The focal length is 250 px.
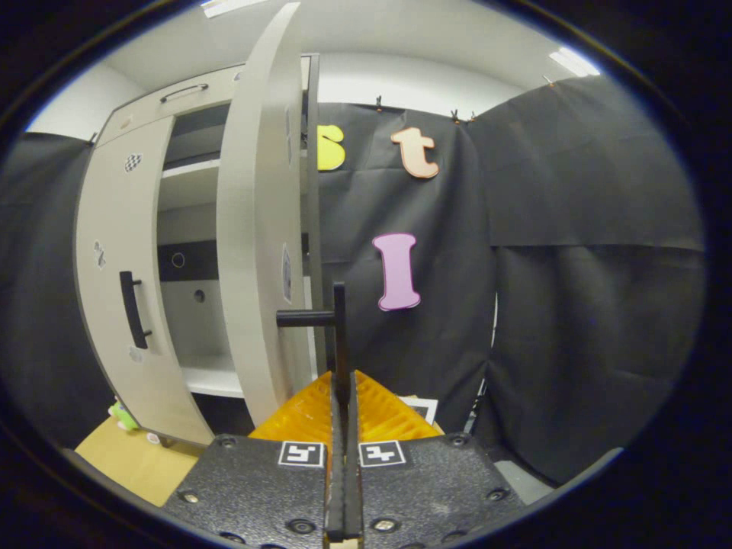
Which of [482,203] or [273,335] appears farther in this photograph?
[482,203]

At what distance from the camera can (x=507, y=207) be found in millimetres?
839

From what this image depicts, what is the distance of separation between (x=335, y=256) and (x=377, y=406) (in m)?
0.792

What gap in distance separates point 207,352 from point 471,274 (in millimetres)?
1041

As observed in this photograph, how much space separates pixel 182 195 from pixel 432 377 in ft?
3.904

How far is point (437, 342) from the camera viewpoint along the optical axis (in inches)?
38.48

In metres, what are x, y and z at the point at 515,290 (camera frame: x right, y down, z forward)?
(0.613, 0.067, 0.859)

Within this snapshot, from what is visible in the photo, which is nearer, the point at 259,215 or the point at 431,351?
the point at 259,215

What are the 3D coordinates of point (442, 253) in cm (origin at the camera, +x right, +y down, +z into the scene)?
(30.9, -9.6, 94.5)

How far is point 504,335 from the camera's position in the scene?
0.917 m

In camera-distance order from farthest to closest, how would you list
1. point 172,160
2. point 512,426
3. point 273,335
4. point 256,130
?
point 512,426 > point 172,160 > point 273,335 > point 256,130

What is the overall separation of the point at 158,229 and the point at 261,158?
74.0 cm

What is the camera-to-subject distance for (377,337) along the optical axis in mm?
935

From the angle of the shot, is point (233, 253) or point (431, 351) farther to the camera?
point (431, 351)

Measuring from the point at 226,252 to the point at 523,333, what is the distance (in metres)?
1.049

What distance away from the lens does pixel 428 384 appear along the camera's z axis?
100.1 centimetres

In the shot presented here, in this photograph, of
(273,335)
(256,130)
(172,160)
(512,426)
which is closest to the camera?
(256,130)

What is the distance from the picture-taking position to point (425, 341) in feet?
3.186

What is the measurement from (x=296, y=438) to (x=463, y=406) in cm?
133.7

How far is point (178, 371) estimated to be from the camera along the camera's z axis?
309mm

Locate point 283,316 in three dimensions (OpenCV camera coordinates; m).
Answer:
(-0.040, 0.023, 0.113)

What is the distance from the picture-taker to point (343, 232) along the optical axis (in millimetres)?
862

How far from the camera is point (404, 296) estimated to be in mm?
925
